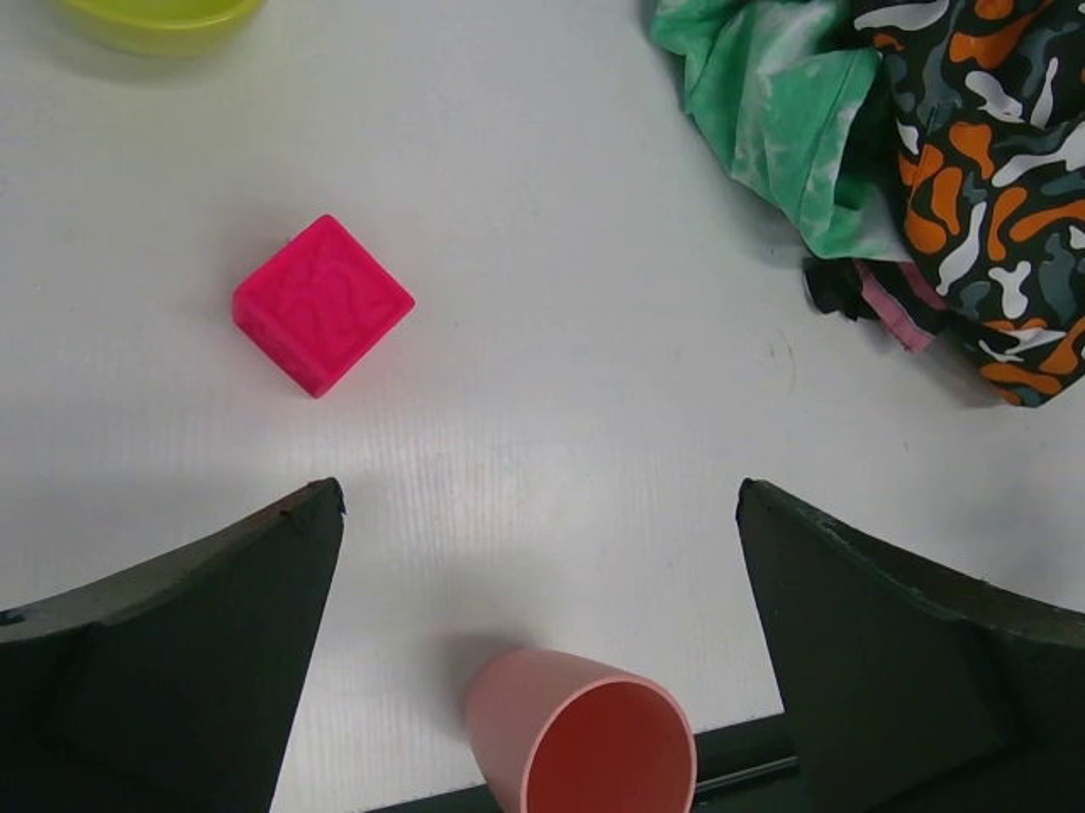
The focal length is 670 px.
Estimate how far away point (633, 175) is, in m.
0.398
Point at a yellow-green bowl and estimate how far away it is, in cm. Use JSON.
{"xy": [141, 26], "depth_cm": 24.9}
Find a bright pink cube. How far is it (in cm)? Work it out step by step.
Location: (322, 300)
Opposite edges: (272, 257), (365, 353)
Size in the image = sqrt((365 - 272)**2 + (353 - 257)**2) = 134 px
Physical size ~ 5.1 cm
Depth = focal length * physical size / size in the image = 670 * 5.1 / 134 = 25.5 cm
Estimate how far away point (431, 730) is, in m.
0.321
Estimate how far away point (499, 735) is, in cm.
26.3
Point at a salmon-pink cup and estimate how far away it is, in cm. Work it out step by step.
Location: (573, 735)
Opposite edges: (470, 730), (690, 730)
Size in the image = 690 - 470 = 220 px
Physical size ~ 9.6 cm
Depth = focal length * physical size / size in the image = 670 * 9.6 / 220 = 29.2 cm
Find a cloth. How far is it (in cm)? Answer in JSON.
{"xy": [789, 109], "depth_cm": 37.0}
